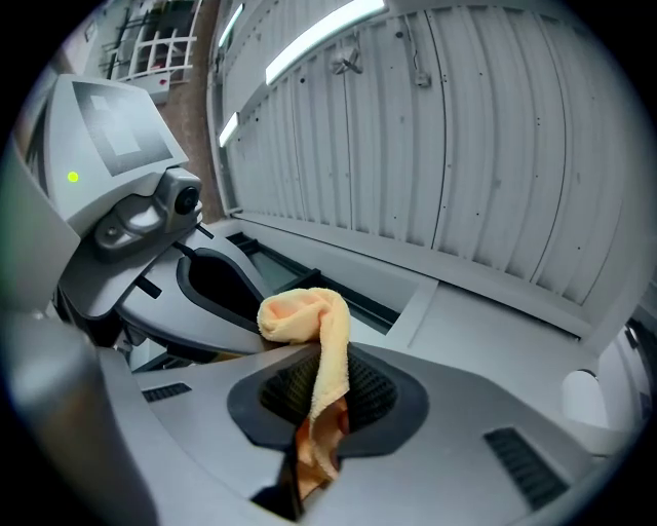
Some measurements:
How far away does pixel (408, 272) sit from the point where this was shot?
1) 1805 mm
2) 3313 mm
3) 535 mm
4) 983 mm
4) 983 mm
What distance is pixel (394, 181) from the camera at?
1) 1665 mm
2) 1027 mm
2) 1027 mm
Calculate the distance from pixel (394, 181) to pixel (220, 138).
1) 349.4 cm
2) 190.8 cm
1) 349.4 cm
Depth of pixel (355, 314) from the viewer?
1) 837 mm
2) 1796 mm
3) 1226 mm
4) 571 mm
3) 1226 mm
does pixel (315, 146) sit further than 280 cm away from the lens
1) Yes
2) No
2) No
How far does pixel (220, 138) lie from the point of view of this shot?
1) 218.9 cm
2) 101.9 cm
1) 218.9 cm
